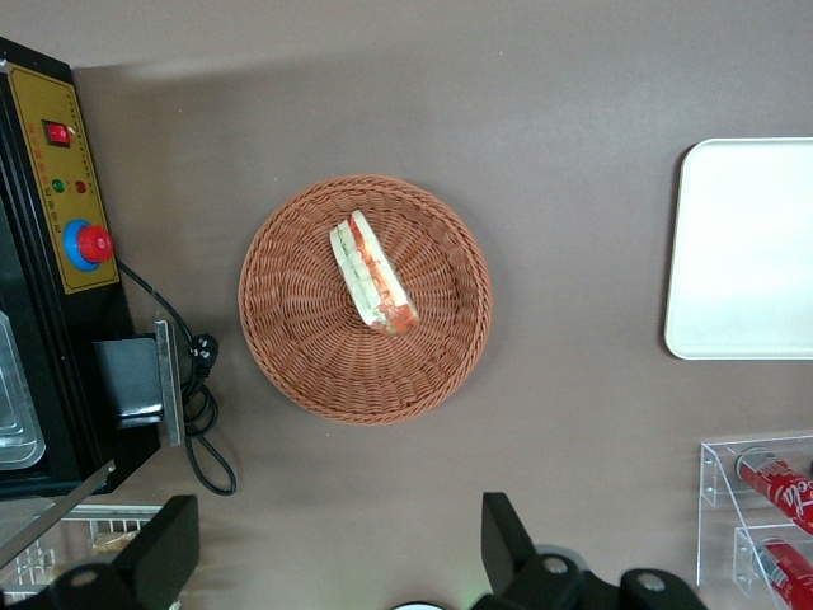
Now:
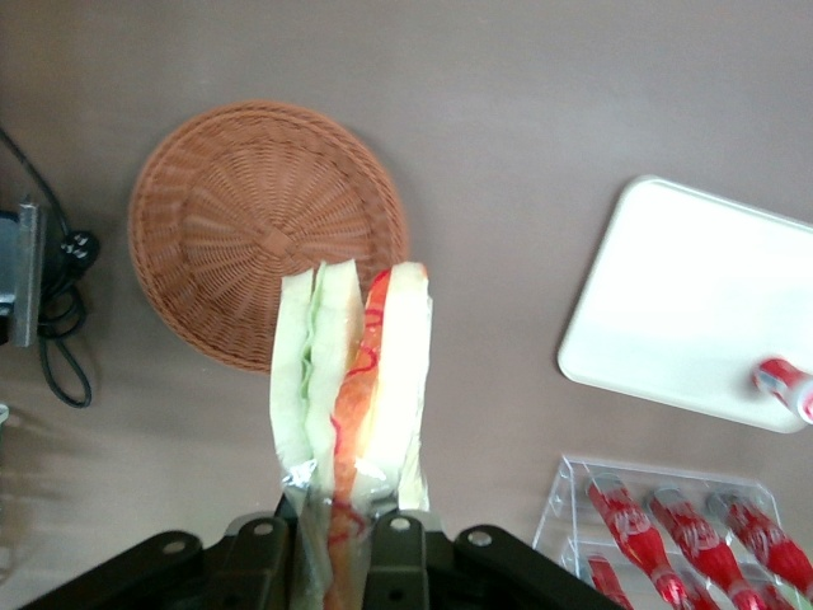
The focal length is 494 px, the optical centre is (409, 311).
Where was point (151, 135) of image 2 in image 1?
[242, 237]
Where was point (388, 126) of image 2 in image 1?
[440, 169]
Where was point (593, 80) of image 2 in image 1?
[619, 70]
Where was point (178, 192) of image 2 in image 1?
[274, 278]
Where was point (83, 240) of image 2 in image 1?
[204, 342]
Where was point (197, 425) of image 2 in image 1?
[333, 489]
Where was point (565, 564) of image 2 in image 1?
[741, 557]
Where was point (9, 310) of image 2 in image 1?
[160, 417]
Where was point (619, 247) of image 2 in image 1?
[693, 215]
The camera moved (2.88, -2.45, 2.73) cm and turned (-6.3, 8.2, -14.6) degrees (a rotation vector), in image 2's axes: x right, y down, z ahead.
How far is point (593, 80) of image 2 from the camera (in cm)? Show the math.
Match in image 1: (619, 70)
Lens distortion: small
With the camera's turn undone = (619, 70) rotated by (6.3, -8.2, 14.6) degrees = (609, 69)
Disparity in x = 609 - 593 = 16 px
Pixels from centre = 609 - 409 = 200 px
Depth = (focal length × move right - pixels from centre × move ahead) / disparity = (494 × 2.88 - 200 × 2.73) / 16 = (1422.72 - 546) / 16 = 876.72 / 16 = 54.8 cm
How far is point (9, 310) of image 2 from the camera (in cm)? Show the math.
Match in image 1: (160, 417)
Lens distortion: small
With the camera's turn undone = (160, 417) rotated by (6.3, -8.2, 14.6) degrees = (54, 288)
Disparity in x = 54 - 9 = 45 px
Pixels from centre = 54 - 409 = -355 px
Depth = (focal length × move right - pixels from centre × move ahead) / disparity = (494 × 2.88 - (-355) × 2.73) / 45 = (1422.72 - (-969.15)) / 45 = 2391.87 / 45 = 53.2 cm
